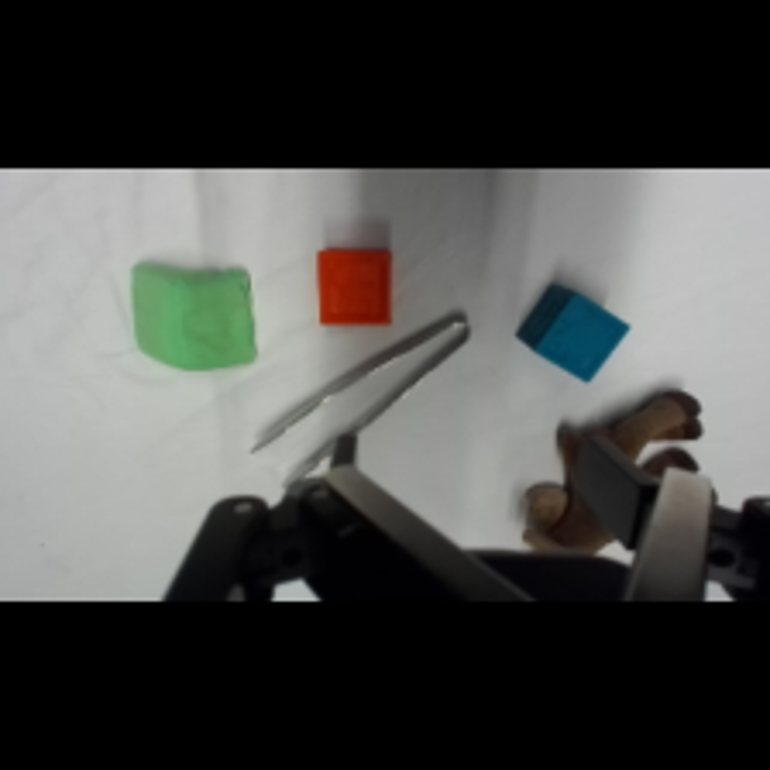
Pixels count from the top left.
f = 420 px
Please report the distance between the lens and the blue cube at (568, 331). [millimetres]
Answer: roughly 336 millimetres
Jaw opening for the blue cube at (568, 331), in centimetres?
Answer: roughly 6.9 centimetres
